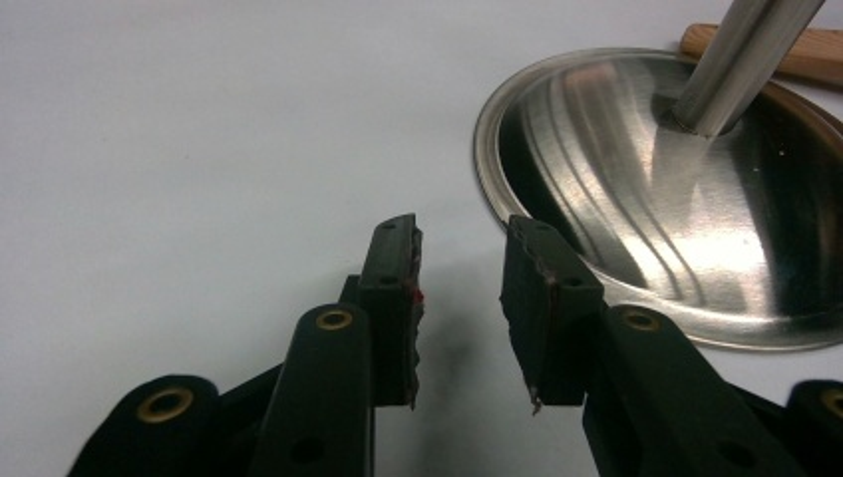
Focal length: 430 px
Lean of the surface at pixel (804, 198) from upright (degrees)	83
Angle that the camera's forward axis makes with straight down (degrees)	36
